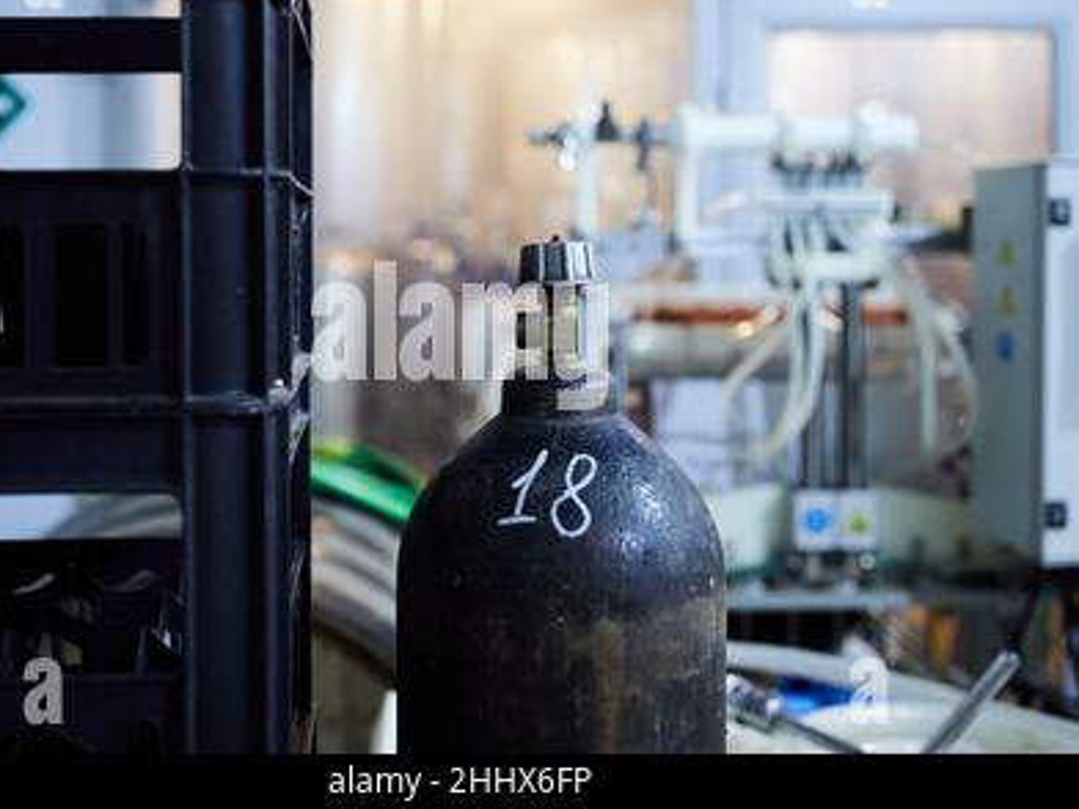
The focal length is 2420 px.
Camera-to-black gas cylinder range?

Approx. 117.1 cm.

